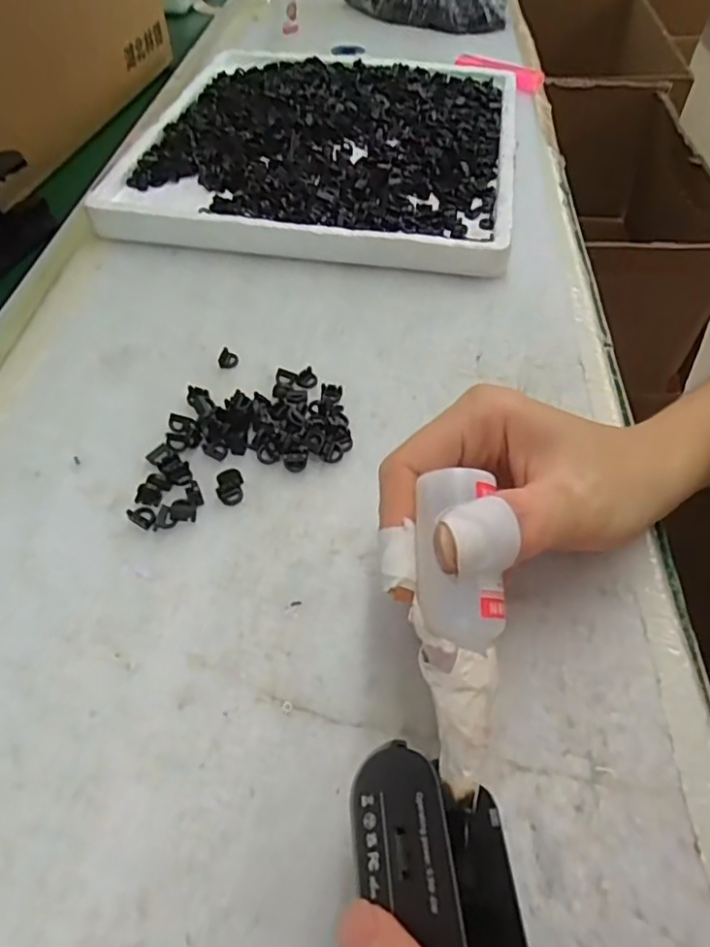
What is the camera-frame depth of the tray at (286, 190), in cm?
42.7
